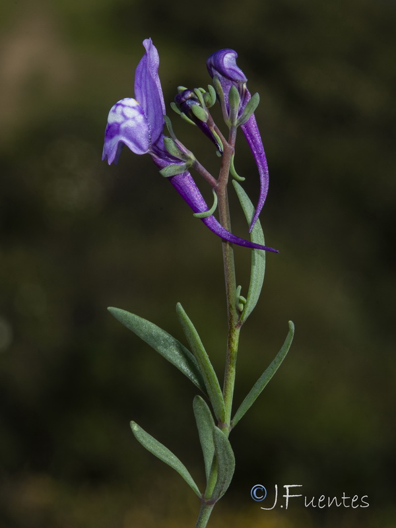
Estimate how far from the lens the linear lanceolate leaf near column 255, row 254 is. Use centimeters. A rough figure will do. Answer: 12 cm
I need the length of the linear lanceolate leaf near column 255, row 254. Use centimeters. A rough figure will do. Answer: 2 cm
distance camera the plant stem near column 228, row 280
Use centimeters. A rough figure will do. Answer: 12 cm
